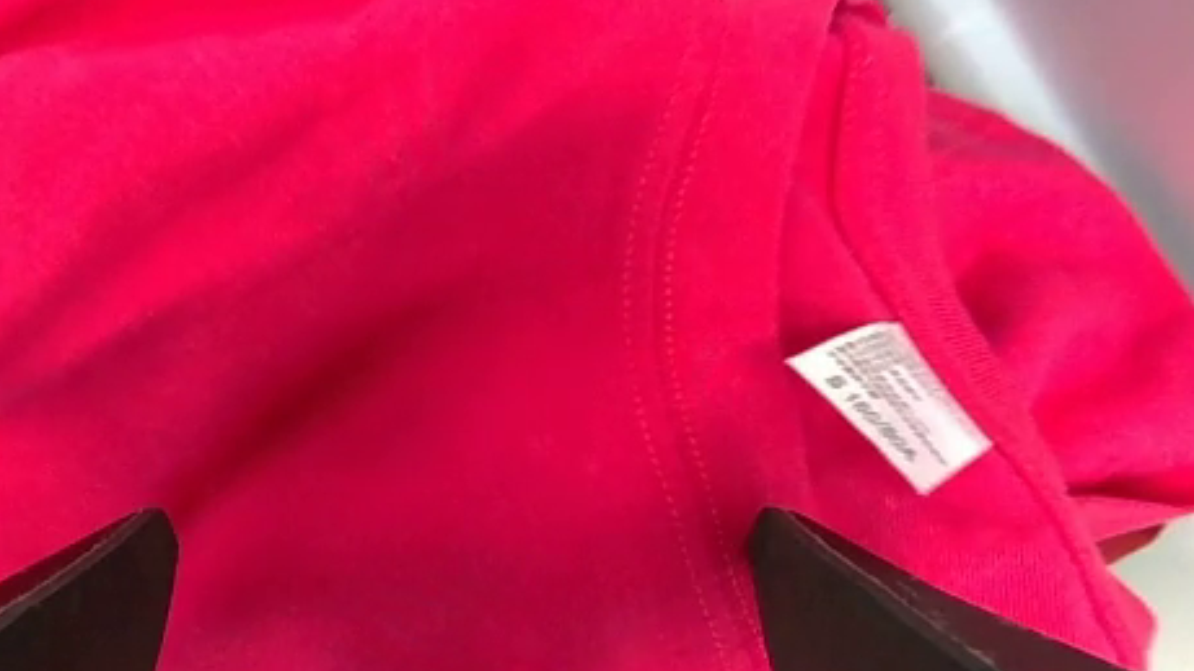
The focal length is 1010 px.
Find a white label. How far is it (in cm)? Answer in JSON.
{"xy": [874, 376], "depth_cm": 15.3}
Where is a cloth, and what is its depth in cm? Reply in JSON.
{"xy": [335, 187], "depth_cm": 14.7}
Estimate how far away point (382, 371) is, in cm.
15.6
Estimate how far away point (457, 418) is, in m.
0.154
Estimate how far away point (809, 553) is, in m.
0.128
